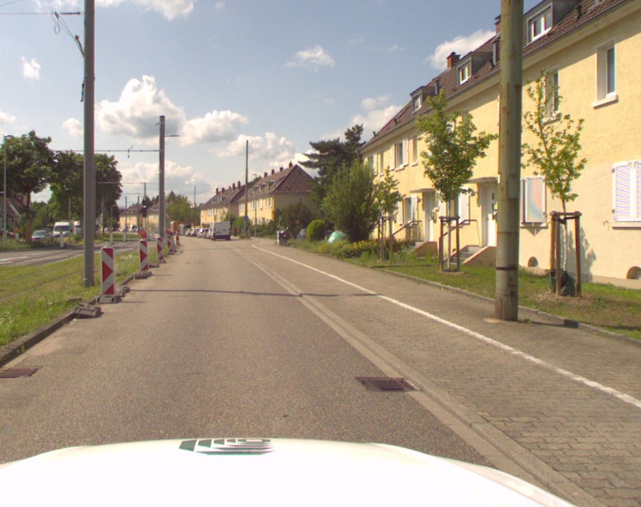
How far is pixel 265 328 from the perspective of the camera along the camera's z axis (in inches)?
333

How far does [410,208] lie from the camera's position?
96.6ft

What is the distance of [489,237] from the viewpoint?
21174 mm

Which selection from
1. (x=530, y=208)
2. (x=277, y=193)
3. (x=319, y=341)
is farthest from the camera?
(x=277, y=193)

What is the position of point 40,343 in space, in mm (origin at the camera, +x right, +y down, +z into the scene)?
(-3868, 1234, 7145)

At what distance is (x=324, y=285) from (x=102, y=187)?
66.3 metres

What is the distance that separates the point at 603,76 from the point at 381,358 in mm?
11518

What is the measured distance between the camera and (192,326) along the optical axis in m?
8.46

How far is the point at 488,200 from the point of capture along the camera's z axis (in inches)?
832

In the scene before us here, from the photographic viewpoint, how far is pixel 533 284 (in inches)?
546

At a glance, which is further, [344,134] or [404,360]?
[344,134]

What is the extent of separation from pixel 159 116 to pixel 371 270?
1082 inches

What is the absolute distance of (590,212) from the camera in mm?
15424

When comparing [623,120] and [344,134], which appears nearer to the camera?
[623,120]

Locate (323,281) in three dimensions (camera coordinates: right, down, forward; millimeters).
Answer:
(-99, 738, 15641)

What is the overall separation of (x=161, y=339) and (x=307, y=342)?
1974 mm

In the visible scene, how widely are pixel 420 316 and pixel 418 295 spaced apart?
102 inches

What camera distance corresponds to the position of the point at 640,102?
44.9 ft

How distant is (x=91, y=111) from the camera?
1385cm

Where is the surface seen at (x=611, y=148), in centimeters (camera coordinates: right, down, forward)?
(660, -247, 1459)

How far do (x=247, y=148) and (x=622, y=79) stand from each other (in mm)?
54940

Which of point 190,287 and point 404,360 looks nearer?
point 404,360

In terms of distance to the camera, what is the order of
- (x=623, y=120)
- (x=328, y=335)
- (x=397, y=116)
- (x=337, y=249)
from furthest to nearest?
(x=397, y=116) > (x=337, y=249) > (x=623, y=120) > (x=328, y=335)
